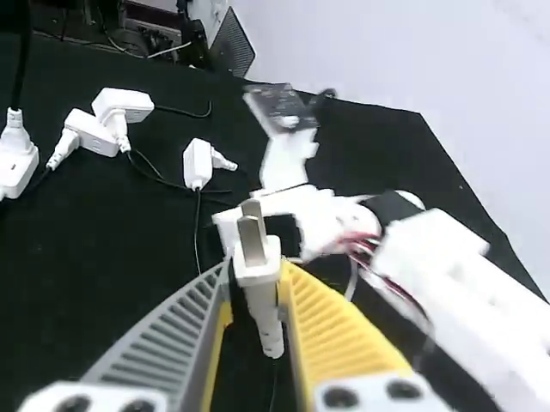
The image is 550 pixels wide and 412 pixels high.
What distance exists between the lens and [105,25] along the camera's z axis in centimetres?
144.1

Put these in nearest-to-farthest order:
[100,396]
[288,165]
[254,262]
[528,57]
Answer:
1. [100,396]
2. [254,262]
3. [288,165]
4. [528,57]

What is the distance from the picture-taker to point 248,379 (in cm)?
32.3

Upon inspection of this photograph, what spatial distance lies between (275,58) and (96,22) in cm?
76.4

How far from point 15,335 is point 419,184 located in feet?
1.81

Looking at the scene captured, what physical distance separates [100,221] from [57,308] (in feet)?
0.27

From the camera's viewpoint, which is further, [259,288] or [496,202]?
[496,202]

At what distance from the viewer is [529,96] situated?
620 mm

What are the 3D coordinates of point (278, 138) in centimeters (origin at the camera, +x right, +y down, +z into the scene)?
(0.8, -3.8, 23.8)

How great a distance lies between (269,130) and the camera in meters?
0.23

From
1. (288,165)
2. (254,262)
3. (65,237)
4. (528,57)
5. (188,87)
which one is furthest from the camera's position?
(528,57)

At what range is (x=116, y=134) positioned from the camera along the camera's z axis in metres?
0.36

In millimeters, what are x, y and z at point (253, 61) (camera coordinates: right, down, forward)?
(-34, -420, 1175)

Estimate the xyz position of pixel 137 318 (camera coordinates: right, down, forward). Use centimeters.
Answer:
(-10.1, 9.2, 31.0)

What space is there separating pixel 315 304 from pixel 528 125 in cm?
67.8

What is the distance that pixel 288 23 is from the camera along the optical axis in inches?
41.11

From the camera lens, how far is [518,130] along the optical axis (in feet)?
2.09

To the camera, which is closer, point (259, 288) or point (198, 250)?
point (259, 288)

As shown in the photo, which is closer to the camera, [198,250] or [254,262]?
[254,262]

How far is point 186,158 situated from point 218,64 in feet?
3.34

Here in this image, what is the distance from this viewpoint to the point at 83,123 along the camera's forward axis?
35.9 cm

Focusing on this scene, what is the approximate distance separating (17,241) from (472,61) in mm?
723

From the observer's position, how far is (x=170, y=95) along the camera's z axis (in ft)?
1.55
